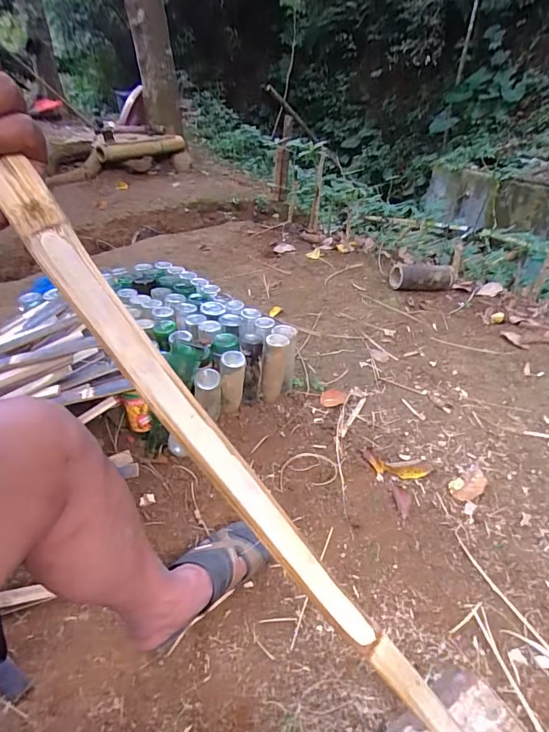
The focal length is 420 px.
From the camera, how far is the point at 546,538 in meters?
0.864

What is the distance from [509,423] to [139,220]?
219.1 cm

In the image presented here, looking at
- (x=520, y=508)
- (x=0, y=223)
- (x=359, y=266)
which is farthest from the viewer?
(x=359, y=266)

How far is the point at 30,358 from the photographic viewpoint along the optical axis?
31.82 inches

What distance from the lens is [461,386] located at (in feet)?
4.149

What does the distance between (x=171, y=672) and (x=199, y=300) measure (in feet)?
2.765

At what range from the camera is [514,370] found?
1.341m

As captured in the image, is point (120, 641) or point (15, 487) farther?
point (120, 641)

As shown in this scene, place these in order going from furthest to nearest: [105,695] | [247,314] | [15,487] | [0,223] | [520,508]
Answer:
1. [247,314]
2. [520,508]
3. [105,695]
4. [15,487]
5. [0,223]

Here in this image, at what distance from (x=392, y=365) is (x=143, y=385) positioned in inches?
44.85

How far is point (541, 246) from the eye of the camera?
2354 millimetres

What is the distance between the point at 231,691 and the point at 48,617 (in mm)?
336

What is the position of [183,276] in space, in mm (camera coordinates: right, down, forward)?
(-285, -281, 1333)

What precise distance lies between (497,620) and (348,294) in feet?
4.021

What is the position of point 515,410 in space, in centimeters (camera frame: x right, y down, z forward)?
(67.1, 12.4, 118.3)

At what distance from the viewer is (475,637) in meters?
0.714

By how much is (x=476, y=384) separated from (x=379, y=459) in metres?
0.479

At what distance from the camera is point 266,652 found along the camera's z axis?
0.694m

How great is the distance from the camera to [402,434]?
3.545ft

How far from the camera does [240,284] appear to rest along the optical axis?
70.45 inches

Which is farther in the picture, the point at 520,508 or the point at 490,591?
the point at 520,508

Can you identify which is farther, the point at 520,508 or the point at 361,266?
the point at 361,266

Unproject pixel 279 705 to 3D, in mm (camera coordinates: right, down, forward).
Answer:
(7, 514, 643)
